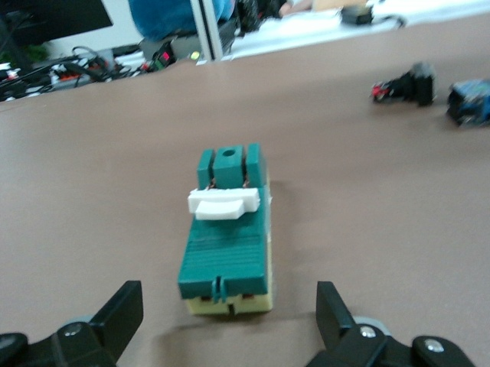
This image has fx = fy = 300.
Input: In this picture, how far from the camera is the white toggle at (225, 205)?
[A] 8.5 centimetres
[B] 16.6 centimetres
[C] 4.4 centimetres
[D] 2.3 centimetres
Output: [B]
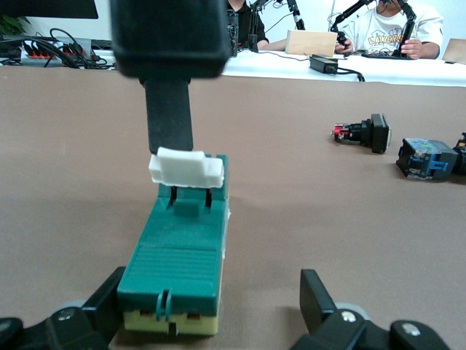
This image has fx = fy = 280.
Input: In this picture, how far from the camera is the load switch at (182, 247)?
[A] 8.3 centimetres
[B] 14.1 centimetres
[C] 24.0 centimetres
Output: [B]
